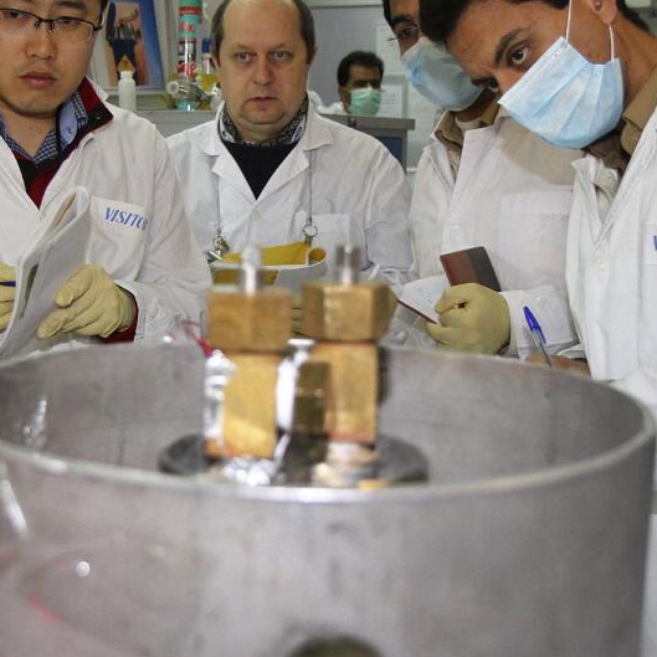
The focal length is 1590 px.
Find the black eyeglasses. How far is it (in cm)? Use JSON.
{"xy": [35, 22], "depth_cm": 184.3}
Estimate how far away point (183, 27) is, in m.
3.02
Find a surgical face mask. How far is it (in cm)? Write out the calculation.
Position in the image: (568, 93)
Endpoints: (530, 129), (616, 36)
Size in the image = sqrt((616 - 530)^2 + (129 - 36)^2) = 127 px
True size: about 13.9 cm
Depth = focal length * true size / size in the image = 1590 * 13.9 / 127 = 174.0 cm
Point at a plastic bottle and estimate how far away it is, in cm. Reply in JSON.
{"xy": [188, 49], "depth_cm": 301.0}
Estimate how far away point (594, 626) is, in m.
1.01
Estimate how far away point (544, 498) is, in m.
0.96
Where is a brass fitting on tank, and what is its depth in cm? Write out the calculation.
Position in the image: (251, 362)
Endpoints: (244, 456), (252, 260)
Size in the image = sqrt((252 - 244)^2 + (456 - 260)^2) = 196 px
True size: about 13.3 cm
Depth = focal length * true size / size in the image = 1590 * 13.3 / 196 = 107.9 cm
